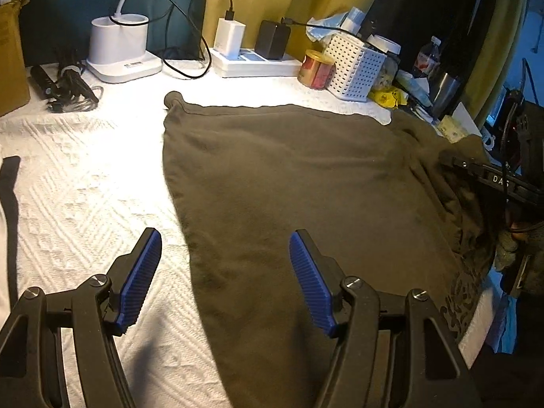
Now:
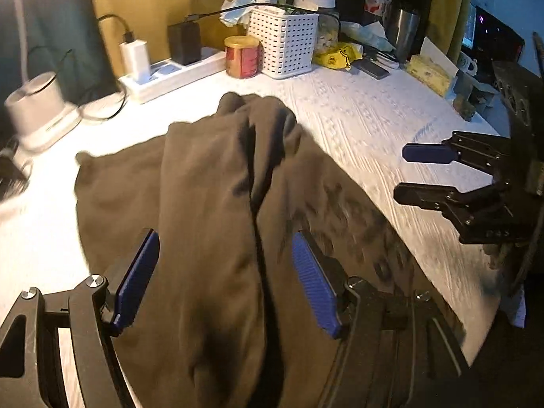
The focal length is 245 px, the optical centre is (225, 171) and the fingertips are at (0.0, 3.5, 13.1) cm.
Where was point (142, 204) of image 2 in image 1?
[237, 156]
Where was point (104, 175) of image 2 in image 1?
[195, 121]
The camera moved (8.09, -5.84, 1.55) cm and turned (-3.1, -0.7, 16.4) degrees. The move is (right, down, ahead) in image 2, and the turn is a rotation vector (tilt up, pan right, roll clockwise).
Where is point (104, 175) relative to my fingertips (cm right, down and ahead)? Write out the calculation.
Same point in image 1: (195, 121)
Lens distortion: too large to triangulate
Estimated depth: about 22.8 cm
Right of the camera: about -12.5 cm
Down from the camera: about 0.4 cm
Offset = (right, down, depth) - fingertips = (-12.5, 0.4, 22.8) - (0.0, 3.5, 13.1) = (-12.5, -3.1, 9.7) cm
Between the fingers? no
